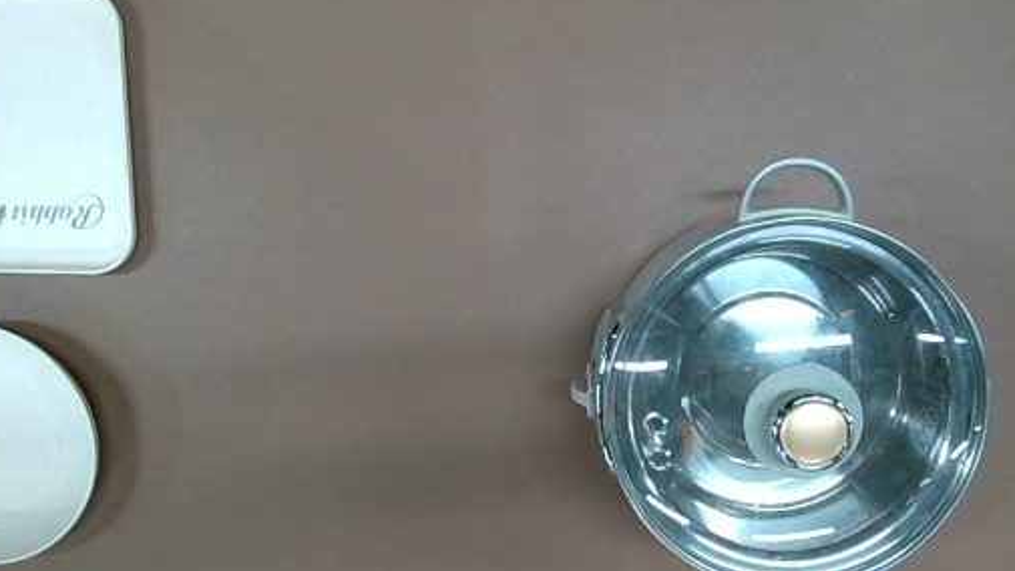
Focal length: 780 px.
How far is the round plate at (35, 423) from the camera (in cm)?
64.7
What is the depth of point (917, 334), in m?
0.511
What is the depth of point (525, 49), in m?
0.585
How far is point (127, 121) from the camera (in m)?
0.597
